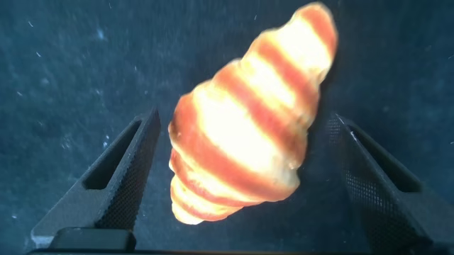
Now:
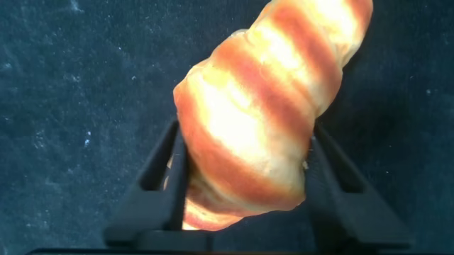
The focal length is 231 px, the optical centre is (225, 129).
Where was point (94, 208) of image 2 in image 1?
hidden
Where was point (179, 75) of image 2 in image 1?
[183, 90]
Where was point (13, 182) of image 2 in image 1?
[41, 177]
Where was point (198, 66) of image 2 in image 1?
[202, 86]
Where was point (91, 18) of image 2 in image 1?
[114, 44]
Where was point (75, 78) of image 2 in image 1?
[98, 92]
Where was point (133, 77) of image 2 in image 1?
[146, 92]
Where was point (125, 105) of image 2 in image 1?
[138, 115]
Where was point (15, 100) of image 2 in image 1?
[48, 109]
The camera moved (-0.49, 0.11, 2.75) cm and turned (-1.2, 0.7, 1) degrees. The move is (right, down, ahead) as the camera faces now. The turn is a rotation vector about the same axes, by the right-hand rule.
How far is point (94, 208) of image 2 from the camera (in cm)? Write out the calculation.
Match in image 1: hidden, so can't triangulate
Estimated depth ≈ 16.1 cm
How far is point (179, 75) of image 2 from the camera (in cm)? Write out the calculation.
Match in image 1: (183, 90)
Lens distortion: small
Without the rotation = (183, 90) rotated by (1.2, -0.7, -1) degrees = (179, 86)
Disparity in y = 86 - 75 = 11 px
Pixels from centre = 86 - 129 = -43 px
Depth = (focal length × move down - pixels from centre × move ahead) / disparity = (231 × 0.11 - (-43) × 2.75) / 11 = (25.41 - (-118.25)) / 11 = 143.66 / 11 = 13.1 cm
